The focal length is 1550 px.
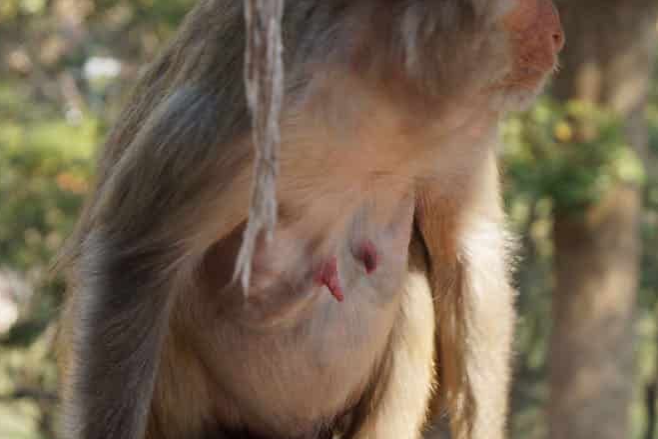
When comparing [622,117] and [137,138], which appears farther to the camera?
[622,117]

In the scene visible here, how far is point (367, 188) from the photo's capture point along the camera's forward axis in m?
2.47

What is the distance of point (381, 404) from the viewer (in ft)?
9.01

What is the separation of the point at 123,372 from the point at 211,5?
0.57 meters

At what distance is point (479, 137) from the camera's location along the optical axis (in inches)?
96.3

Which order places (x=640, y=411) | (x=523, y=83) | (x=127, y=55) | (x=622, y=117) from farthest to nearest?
(x=640, y=411) > (x=127, y=55) > (x=622, y=117) > (x=523, y=83)

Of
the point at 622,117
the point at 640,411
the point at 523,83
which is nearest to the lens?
the point at 523,83

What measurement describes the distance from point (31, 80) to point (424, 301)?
826 cm

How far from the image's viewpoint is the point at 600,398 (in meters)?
7.50

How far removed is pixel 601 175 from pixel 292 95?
15.0 ft

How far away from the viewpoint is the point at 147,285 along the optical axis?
7.68 feet

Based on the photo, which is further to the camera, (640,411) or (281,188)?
(640,411)

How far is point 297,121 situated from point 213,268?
40 cm

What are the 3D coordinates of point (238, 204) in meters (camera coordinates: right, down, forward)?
(-0.14, -0.02, 2.34)

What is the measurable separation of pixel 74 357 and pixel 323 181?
464 mm

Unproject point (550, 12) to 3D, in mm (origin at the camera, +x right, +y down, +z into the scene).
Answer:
(324, -302, 2265)

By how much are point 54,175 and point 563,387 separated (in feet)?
10.4

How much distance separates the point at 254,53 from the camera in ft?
4.52

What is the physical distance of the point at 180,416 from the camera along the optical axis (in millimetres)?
2636

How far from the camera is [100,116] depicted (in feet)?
29.8

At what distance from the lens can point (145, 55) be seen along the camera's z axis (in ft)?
33.8

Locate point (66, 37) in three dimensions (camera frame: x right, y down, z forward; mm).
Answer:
(-1835, -1270, 10915)

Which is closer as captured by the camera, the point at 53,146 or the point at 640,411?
the point at 53,146
